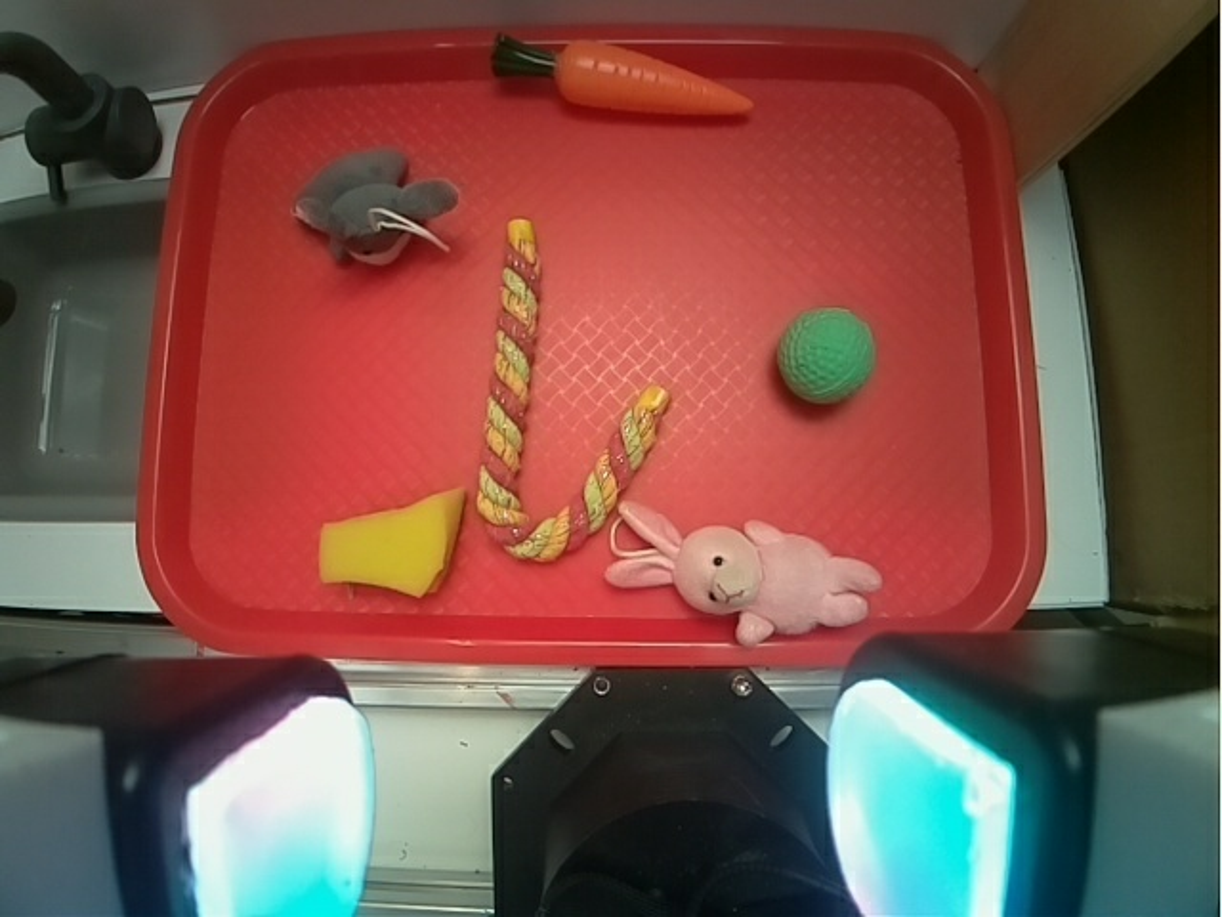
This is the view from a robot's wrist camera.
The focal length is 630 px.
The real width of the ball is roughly four centimetres.
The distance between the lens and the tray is thirty centimetres.
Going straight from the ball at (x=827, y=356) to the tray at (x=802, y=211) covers nine centimetres.
